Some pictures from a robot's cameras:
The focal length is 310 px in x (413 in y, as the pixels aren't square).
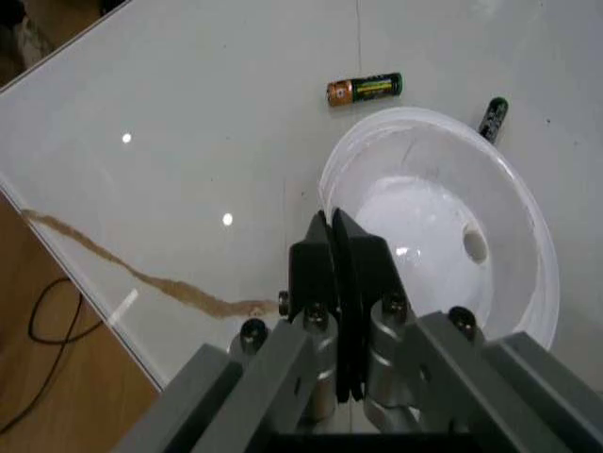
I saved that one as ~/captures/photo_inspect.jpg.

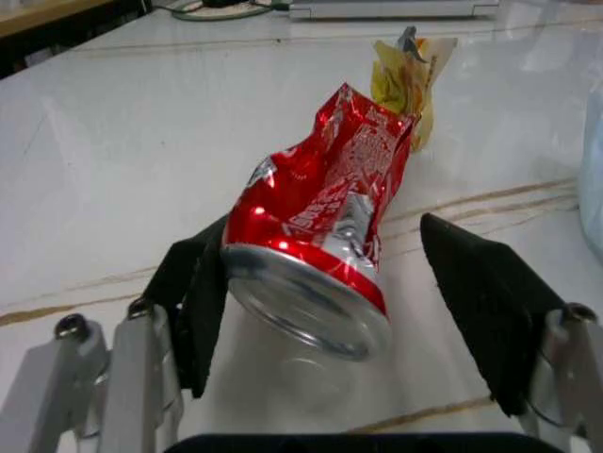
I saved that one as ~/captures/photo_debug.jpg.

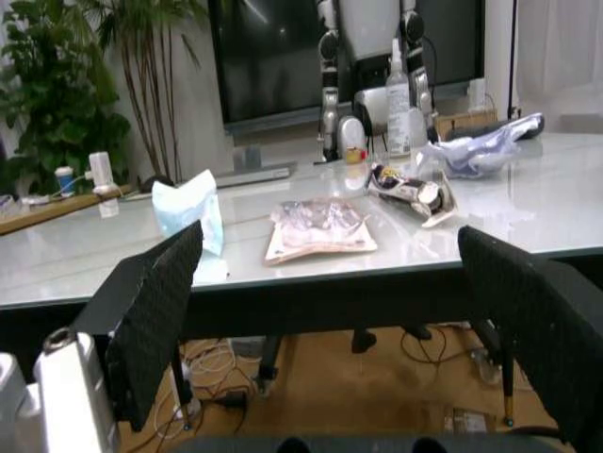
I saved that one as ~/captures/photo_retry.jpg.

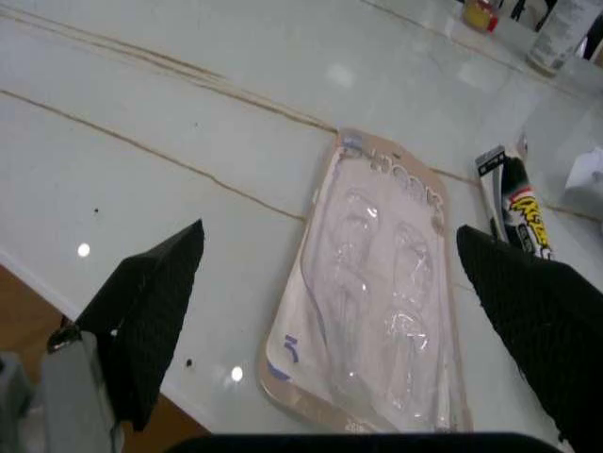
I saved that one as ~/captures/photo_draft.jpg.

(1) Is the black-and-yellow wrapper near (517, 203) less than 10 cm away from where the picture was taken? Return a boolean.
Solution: False
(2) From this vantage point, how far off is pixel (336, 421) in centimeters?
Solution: 15.7 cm
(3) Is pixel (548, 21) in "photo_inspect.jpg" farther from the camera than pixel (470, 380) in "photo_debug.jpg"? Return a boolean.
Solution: True
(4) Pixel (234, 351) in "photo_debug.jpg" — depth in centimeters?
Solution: 12.6 cm
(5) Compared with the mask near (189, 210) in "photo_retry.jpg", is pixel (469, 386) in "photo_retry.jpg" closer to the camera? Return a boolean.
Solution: False
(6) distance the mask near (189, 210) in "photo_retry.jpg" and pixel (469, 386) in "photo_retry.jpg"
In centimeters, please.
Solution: 135.9 cm
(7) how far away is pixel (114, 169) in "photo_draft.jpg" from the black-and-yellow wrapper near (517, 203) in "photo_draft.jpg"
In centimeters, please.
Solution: 30.9 cm
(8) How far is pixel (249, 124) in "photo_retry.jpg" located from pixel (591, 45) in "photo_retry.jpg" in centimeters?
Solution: 212.2 cm
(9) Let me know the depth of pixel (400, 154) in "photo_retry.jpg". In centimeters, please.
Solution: 80.4 cm
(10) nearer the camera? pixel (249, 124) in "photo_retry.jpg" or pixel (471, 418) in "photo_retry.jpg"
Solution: Pixel (471, 418) in "photo_retry.jpg"
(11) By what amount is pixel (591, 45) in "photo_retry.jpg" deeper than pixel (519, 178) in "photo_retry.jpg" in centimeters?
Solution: 85.7 cm
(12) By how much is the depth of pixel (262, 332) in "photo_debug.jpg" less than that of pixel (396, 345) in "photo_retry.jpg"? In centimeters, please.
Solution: 145.0 cm
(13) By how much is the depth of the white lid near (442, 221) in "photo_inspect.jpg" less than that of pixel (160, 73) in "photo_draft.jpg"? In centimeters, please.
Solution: 11.5 cm
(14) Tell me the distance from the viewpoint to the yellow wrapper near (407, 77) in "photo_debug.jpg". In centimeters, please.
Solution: 18.6 cm
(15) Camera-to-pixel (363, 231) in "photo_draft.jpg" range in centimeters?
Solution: 21.6 cm
